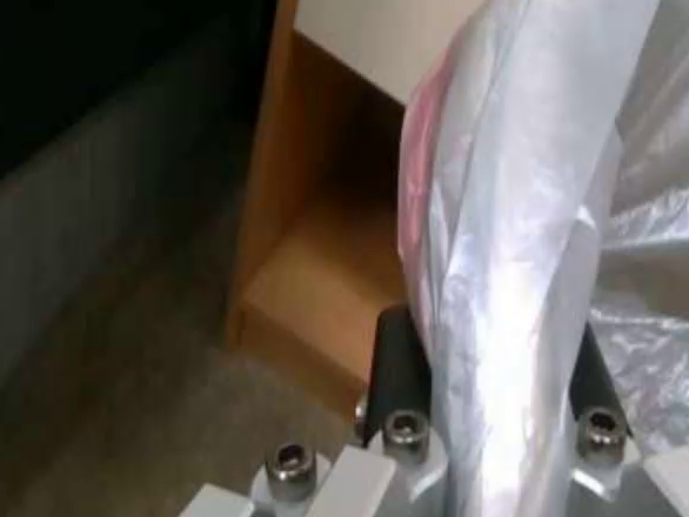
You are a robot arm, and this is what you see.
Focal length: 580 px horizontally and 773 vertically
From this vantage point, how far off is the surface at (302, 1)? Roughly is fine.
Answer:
37 cm
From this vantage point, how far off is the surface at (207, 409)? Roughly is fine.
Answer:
56 cm
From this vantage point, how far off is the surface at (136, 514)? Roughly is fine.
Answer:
50 cm
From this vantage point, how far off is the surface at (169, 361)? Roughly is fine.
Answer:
58 cm
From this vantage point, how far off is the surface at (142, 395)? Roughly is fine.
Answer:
55 cm
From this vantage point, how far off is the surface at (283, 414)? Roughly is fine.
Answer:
58 cm
